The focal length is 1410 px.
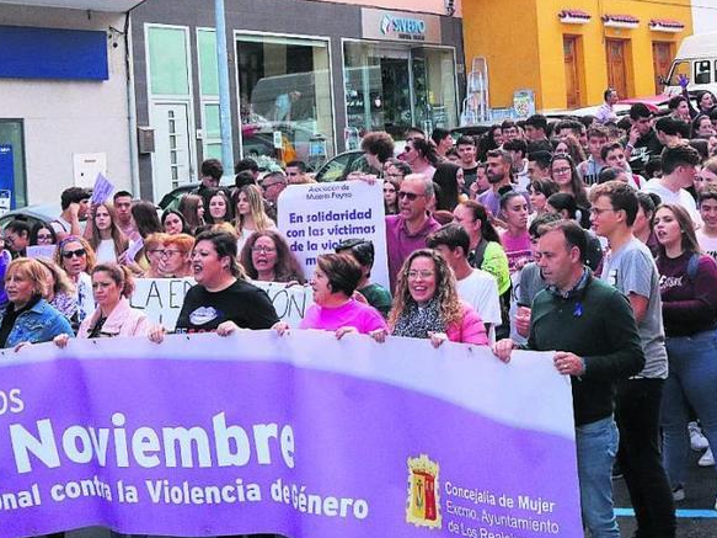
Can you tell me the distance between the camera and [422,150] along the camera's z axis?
464 inches

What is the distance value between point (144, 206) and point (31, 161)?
11.9 m

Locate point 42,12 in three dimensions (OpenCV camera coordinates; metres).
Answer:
(-5.09, -4.12, 22.71)

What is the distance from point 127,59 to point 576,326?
63.5ft

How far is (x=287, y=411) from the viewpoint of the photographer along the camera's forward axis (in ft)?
22.4

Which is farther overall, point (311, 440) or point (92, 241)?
point (92, 241)

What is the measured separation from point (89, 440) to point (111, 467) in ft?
0.61

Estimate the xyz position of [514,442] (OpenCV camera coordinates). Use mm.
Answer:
(651, 723, 5909)

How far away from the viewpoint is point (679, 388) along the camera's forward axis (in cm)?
779

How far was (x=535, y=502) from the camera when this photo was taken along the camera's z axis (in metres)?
5.82

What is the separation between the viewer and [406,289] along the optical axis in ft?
23.1

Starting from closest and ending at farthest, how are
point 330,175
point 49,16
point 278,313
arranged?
1. point 278,313
2. point 330,175
3. point 49,16

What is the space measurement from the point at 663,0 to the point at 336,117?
51.4 feet

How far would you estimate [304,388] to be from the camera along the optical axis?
22.2 ft

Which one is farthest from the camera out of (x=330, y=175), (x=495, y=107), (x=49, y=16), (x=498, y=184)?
(x=495, y=107)

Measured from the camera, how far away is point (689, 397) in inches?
305

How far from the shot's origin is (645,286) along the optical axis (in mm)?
6896

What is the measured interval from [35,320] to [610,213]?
10.8ft

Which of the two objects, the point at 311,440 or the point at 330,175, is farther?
the point at 330,175

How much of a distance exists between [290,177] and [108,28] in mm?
12392

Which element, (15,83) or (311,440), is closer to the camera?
(311,440)

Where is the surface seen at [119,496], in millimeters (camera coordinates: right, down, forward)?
(-1210, 1154, 7168)

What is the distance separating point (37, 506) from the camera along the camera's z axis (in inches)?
286
